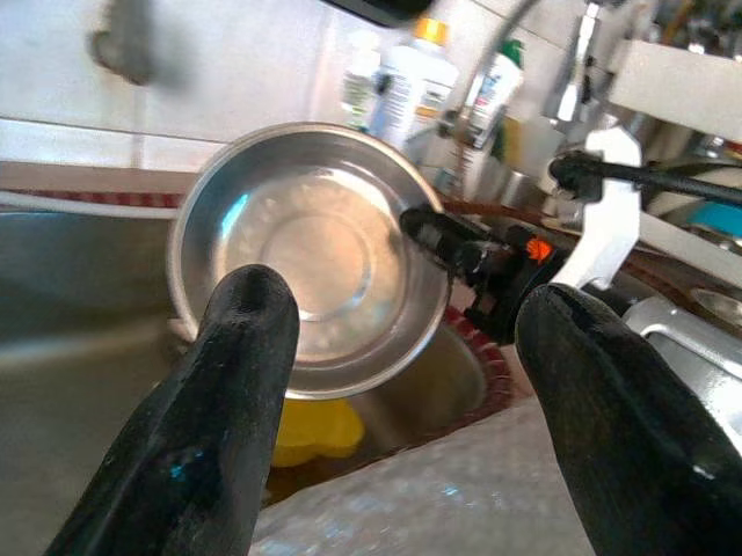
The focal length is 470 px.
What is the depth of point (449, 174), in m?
0.737
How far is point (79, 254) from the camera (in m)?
0.399
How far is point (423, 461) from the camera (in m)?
0.221
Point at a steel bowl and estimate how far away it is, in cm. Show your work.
Location: (305, 199)
Edge pixels: (197, 183), (434, 331)
Size in pixels = sqrt((434 - 197)^2 + (331 - 183)^2) = 279 px
Physical size ≈ 15.7 cm
Distance = focal length * physical size / size in pixels = 470 * 15.7 / 279 = 26.4 cm
